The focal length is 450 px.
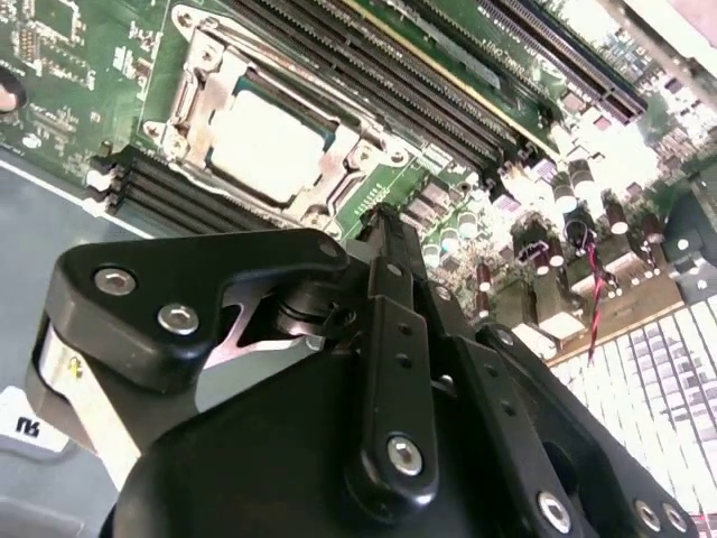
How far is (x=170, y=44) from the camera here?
168 mm

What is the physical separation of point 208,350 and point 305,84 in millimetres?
124

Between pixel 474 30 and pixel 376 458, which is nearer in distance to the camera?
pixel 376 458

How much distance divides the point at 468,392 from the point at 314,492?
3.8 cm

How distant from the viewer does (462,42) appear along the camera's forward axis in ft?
0.480

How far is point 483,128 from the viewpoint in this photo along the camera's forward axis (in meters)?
0.167

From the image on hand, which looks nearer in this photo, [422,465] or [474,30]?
[422,465]

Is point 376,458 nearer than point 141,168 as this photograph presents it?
Yes

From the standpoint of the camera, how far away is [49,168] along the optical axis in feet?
0.747

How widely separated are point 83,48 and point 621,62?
0.657 feet

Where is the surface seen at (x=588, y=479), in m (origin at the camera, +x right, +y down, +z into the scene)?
(0.046, 0.043, 0.087)

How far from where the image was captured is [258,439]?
0.064m

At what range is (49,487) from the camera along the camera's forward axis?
0.165 m

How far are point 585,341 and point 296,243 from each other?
15.5 cm

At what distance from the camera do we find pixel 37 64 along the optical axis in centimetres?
18.4

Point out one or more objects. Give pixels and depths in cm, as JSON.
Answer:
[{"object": "cpu", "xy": [269, 140], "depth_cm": 18.2}]

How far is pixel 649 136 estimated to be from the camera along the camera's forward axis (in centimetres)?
16.2

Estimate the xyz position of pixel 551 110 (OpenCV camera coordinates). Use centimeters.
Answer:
(6.8, -5.4, 15.4)
